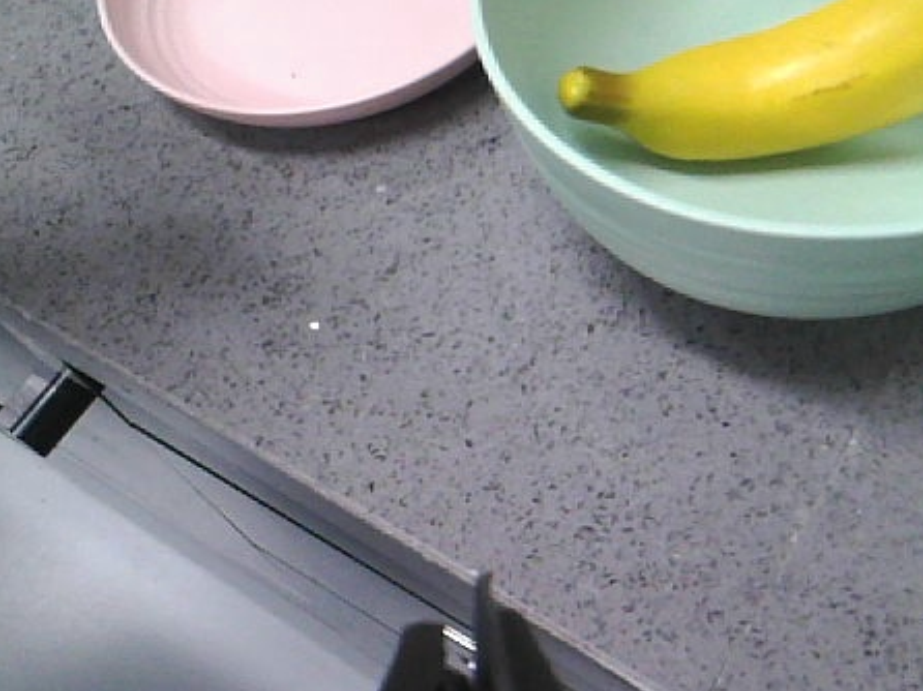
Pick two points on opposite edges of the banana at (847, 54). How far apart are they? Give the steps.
True size ≈ 4.0 cm
Edges: (830, 2), (873, 129)
Size in pixels = sqrt((873 - 830)^2 + (129 - 2)^2) = 134 px
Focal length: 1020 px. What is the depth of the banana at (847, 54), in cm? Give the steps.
Depth = focal length * true size / size in pixels = 1020 * 4.0 / 134 = 30.4 cm
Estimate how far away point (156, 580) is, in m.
1.29
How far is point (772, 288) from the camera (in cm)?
25.8
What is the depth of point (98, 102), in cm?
43.2
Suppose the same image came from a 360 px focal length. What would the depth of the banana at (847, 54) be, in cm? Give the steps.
Depth = focal length * true size / size in pixels = 360 * 4.0 / 134 = 10.7 cm
